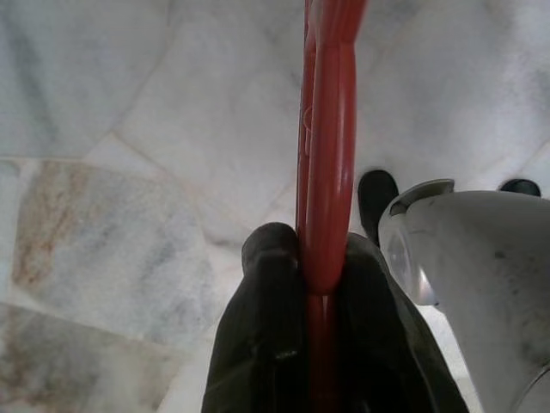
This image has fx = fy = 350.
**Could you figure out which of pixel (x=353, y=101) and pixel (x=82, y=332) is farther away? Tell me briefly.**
pixel (x=82, y=332)

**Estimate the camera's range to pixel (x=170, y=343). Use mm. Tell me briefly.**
724 millimeters from the camera.

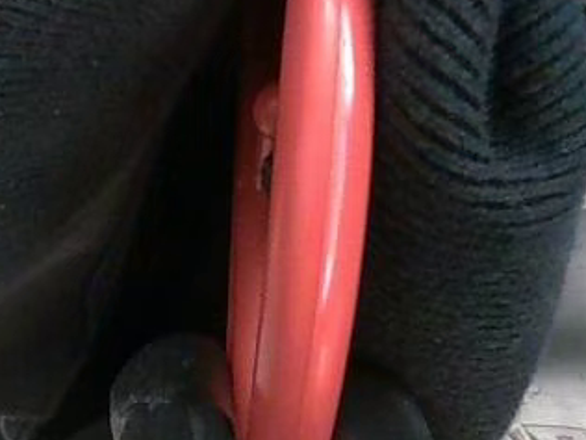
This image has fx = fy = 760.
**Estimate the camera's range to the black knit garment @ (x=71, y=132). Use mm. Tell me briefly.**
80 millimeters from the camera.

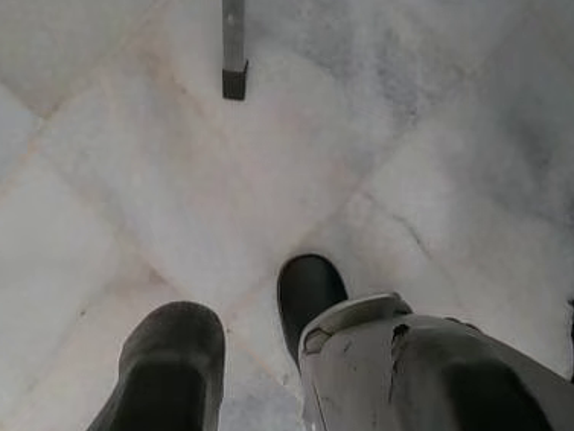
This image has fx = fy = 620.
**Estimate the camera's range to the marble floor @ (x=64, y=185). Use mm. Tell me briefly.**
637 millimeters from the camera.

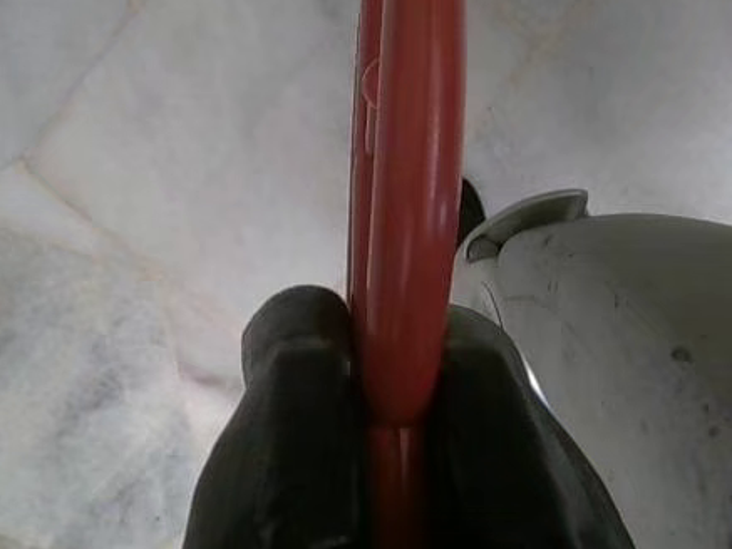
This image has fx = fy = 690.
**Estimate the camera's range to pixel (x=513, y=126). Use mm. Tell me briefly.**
627 millimeters from the camera.

